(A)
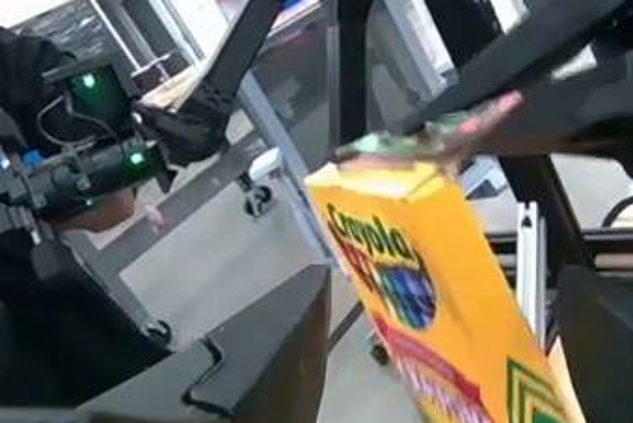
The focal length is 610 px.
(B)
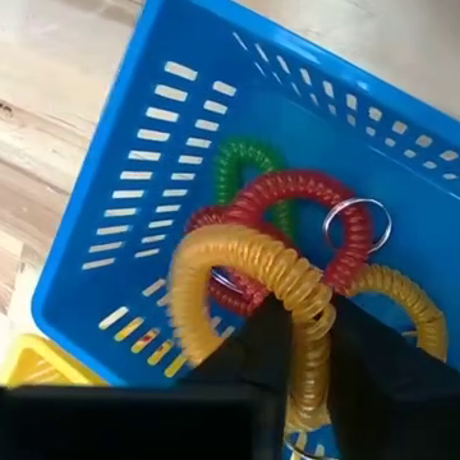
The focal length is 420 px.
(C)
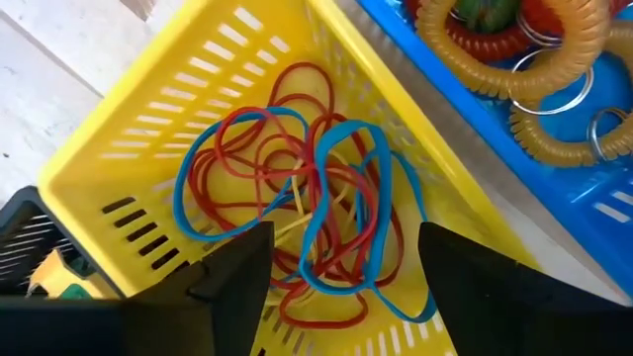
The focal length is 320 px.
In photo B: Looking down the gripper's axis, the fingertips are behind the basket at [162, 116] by 33mm.
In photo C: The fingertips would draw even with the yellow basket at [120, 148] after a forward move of 17mm.
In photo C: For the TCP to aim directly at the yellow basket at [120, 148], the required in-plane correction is 83mm to the left and 25mm up.
